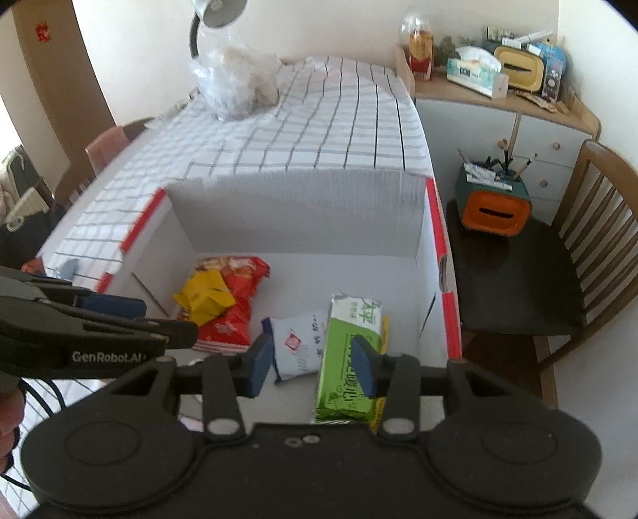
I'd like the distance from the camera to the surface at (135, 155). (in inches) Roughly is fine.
Approximately 26 inches.

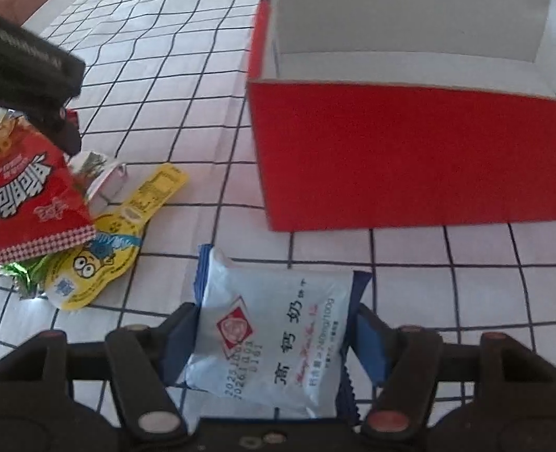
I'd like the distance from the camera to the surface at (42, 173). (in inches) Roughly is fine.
Approximately 8 inches.

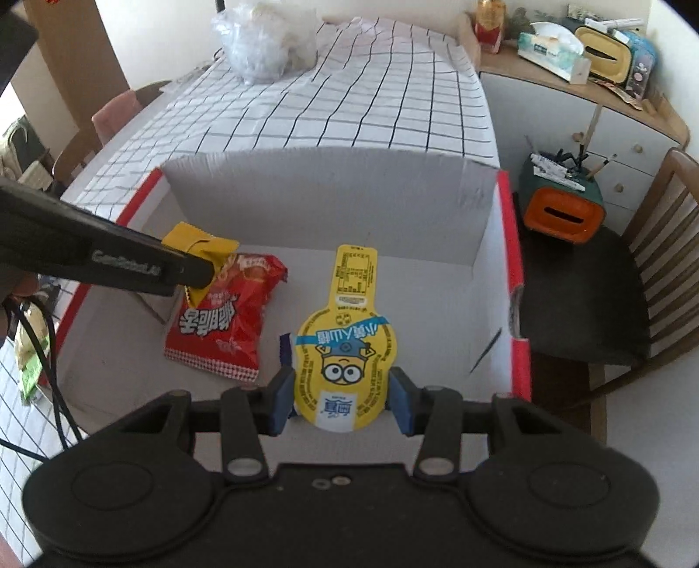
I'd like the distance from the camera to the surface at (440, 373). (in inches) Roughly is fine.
Approximately 9 inches.

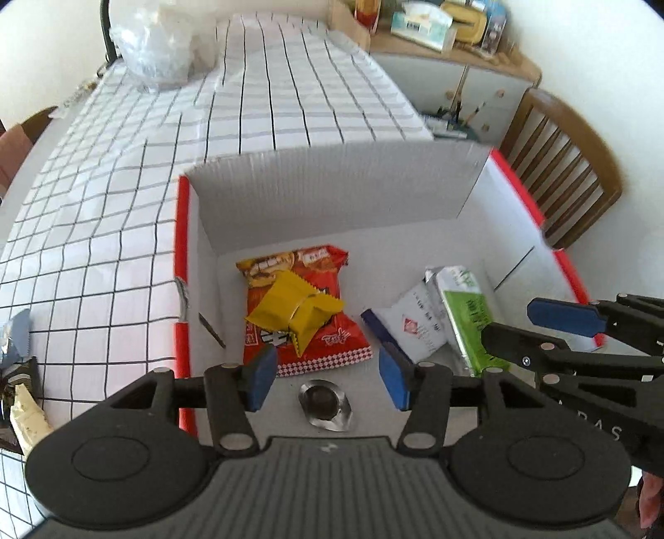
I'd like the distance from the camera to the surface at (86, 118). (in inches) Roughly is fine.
Approximately 18 inches.

